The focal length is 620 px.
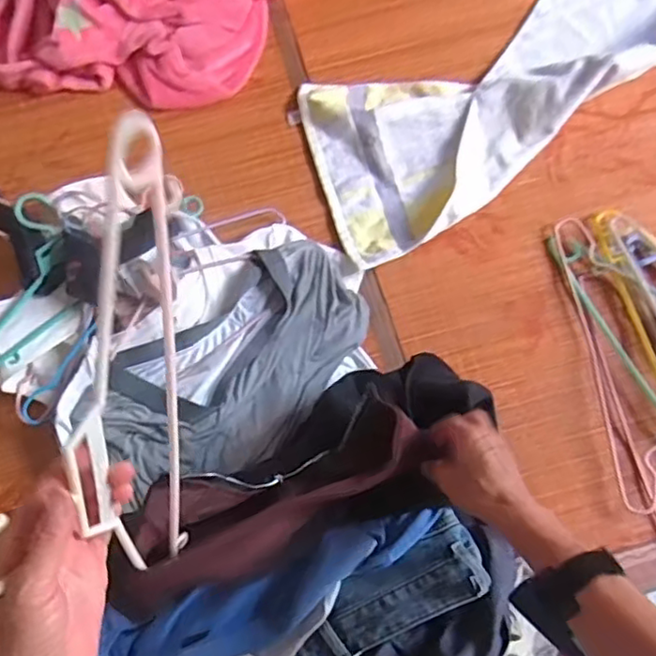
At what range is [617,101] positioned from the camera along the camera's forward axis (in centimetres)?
99.6

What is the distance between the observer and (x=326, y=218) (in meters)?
0.898

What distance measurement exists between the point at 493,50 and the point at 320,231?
0.402m

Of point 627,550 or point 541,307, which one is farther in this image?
point 541,307

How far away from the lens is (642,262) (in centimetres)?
89.0

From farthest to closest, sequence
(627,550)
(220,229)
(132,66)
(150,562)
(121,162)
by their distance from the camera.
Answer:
1. (132,66)
2. (220,229)
3. (627,550)
4. (150,562)
5. (121,162)

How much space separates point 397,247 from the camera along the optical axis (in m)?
0.874

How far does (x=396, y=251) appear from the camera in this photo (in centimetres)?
86.8

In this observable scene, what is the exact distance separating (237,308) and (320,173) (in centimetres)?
24.5

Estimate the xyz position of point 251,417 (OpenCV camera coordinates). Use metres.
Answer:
(-0.096, 0.113, 0.753)

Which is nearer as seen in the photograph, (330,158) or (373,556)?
(373,556)

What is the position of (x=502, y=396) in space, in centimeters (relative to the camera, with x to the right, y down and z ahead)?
(22.0, 9.4, 82.0)

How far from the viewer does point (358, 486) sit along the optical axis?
53.2 centimetres

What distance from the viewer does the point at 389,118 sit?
0.943 metres

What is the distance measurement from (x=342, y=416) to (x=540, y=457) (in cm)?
28.6

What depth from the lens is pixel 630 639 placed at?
0.384 metres

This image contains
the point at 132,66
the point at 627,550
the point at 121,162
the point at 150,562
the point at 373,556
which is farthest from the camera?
the point at 132,66

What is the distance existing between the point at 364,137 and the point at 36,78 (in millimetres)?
492

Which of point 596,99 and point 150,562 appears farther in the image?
point 596,99

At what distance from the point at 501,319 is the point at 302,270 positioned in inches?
10.67

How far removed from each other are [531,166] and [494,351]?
0.289 meters

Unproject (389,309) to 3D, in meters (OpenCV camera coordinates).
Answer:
(0.078, -0.019, 0.857)

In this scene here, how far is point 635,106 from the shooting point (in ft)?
3.289
